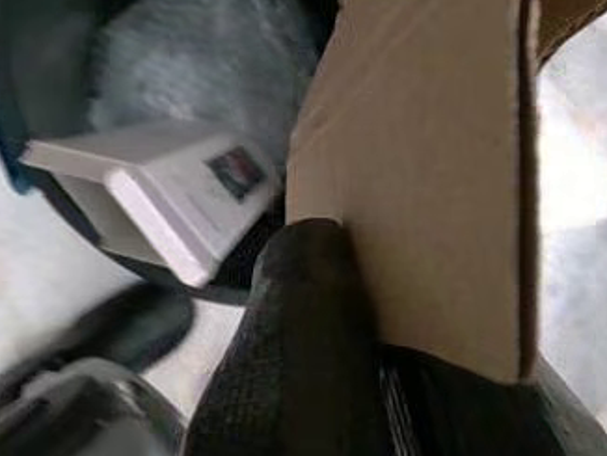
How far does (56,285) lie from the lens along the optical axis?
64.3cm

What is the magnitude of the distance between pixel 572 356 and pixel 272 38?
0.414 metres

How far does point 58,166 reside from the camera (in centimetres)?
36.2

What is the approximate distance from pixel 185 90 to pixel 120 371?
32.6cm

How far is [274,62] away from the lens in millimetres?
605

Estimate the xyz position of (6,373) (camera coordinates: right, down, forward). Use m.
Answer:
(-0.258, 0.127, 0.643)

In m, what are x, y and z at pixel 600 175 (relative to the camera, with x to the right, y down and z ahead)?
(0.277, -0.049, 0.736)

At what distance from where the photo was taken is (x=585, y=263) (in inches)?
29.11

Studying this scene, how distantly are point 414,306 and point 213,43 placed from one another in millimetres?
548

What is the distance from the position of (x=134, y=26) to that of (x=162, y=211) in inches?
11.33

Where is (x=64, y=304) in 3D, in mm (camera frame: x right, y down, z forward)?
(-208, 67, 645)

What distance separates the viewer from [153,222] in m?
0.350

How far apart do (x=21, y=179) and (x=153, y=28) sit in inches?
9.66

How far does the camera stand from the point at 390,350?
0.074 metres

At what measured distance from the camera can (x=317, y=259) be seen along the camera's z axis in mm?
79

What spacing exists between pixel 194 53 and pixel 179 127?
0.118 metres

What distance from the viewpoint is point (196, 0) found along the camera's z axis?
56.2 centimetres

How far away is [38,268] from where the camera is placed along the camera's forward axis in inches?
25.17
